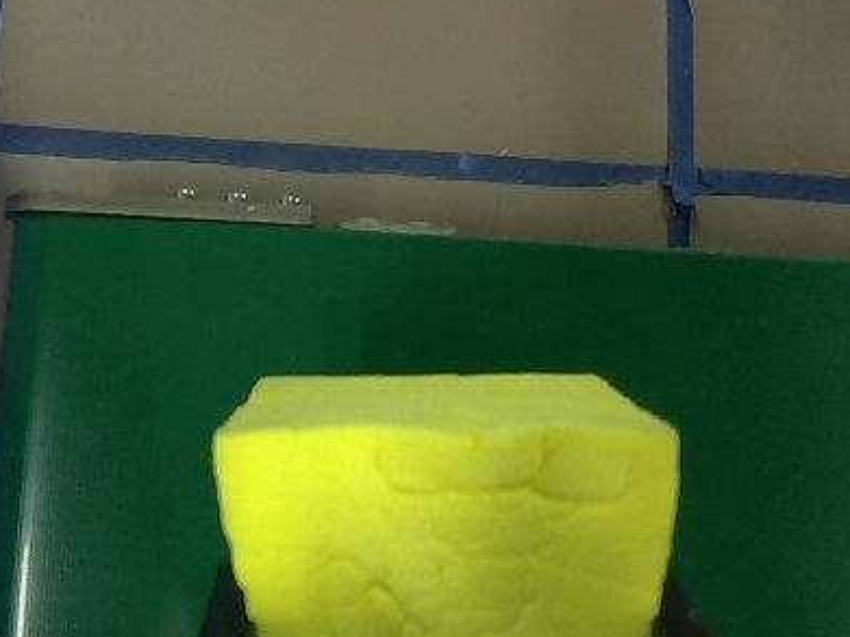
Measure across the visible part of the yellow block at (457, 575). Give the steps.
Actual size ≈ 5.7 cm
Endpoints: (238, 575), (664, 575)
Size in pixels = 664 - 238 = 426 px
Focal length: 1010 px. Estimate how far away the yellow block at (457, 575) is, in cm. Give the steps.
Distance from the camera = focal length × actual size / size in pixels = 1010 × 5.7 / 426 = 13.5 cm
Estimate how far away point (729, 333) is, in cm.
27.1
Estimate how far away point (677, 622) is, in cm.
13.2
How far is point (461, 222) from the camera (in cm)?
34.1
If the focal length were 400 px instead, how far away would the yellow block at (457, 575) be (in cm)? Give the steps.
Distance from the camera = focal length × actual size / size in pixels = 400 × 5.7 / 426 = 5.4 cm
